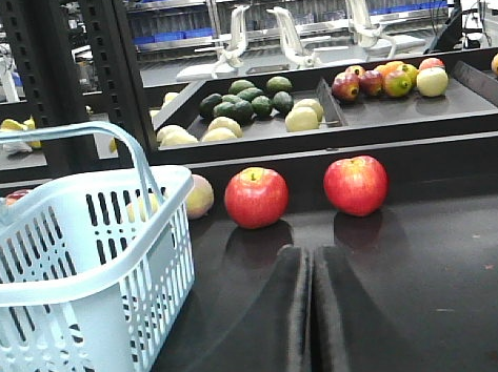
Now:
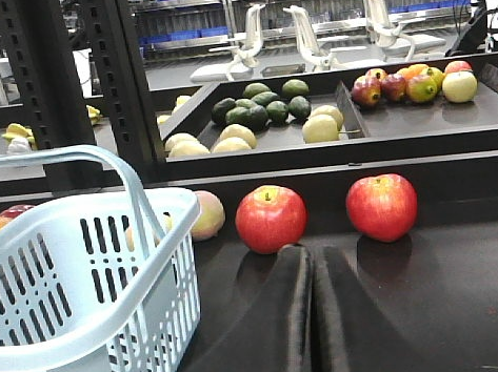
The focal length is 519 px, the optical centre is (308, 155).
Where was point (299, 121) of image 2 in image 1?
[282, 115]
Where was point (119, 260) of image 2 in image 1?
[121, 230]
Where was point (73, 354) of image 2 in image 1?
[94, 287]
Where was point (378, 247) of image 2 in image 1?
[352, 221]
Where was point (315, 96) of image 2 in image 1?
[298, 92]
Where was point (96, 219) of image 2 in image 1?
[100, 194]
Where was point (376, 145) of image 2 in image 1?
[352, 133]
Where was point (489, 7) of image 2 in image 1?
[463, 8]
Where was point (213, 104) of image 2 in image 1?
[200, 99]
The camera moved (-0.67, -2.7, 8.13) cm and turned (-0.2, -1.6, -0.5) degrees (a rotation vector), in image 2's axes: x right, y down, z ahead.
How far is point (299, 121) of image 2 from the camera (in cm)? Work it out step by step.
Match in image 1: (282, 115)
Lens distortion: small
Corrected for the turn = (282, 115) rotated by (0.2, 1.6, 0.5) degrees = (297, 113)
Shift in y = 113 − 121 = -8 px, too small to triangulate
Estimated depth ≈ 134.5 cm
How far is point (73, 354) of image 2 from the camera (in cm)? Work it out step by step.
Match in image 1: (94, 287)
Lens distortion: small
Corrected for the turn = (94, 287) rotated by (0.2, 1.6, 0.5) degrees = (110, 282)
Shift in y = 282 − 354 = -72 px
Pixels from centre = 282 − 155 = 127 px
Depth = (focal length × move down − pixels from centre × move ahead) / shift = (519 × (-2.7) − 127 × 8.13) / (-72) = (-1401.3 − 1032.51) / (-72) = -2433.81 / (-72) = 33.8 cm
